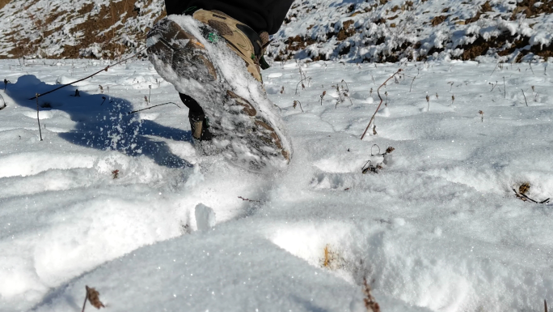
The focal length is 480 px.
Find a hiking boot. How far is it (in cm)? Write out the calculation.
Position in the image: (222, 84)
Endpoints: (177, 16), (277, 167)
Size in pixels = sqrt((277 - 177)**2 + (167 - 16)**2) = 181 px
Physical size ~ 27.8 cm
Distance = focal length * physical size / size in pixels = 480 * 27.8 / 181 = 73.7 cm
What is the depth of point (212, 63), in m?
0.72
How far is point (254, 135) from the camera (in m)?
0.73
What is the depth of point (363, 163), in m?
0.85
